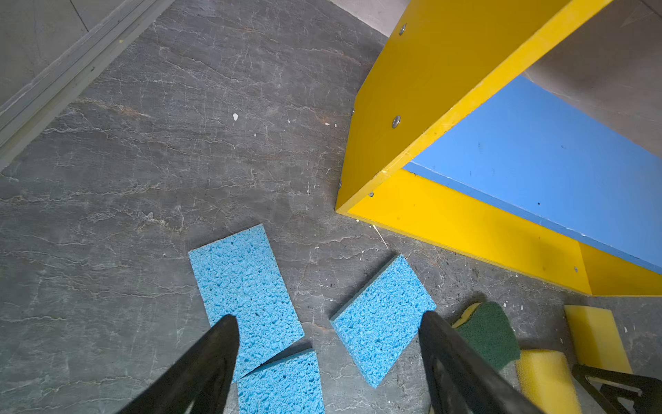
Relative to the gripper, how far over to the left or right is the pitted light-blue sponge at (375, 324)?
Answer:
5.2 centimetres right
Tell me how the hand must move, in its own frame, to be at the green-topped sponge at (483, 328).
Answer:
19.9 centimetres right, 18.9 centimetres down and 13.4 centimetres forward
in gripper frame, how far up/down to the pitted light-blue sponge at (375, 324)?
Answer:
15.0 centimetres down
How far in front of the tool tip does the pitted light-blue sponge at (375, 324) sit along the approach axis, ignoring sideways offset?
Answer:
approx. 11.2 centimetres
